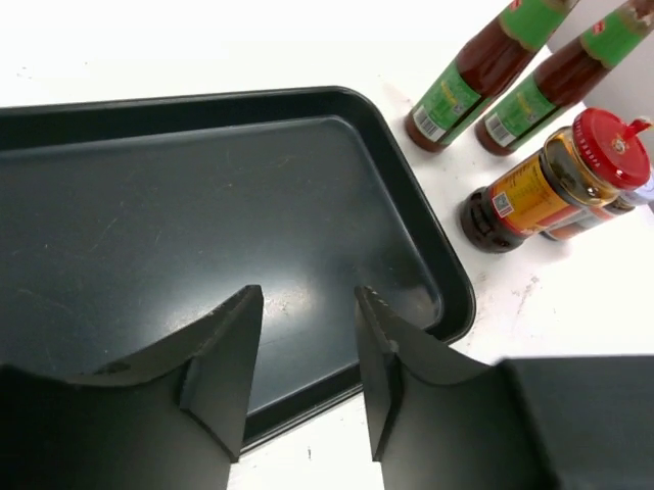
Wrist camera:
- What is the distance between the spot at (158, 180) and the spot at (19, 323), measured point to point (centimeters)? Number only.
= 12.2
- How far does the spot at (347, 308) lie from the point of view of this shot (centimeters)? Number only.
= 29.8
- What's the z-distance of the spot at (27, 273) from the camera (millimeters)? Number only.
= 230
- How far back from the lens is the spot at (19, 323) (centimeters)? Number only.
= 22.0
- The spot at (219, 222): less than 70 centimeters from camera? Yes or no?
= Yes.
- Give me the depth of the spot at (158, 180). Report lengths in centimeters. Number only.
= 28.3
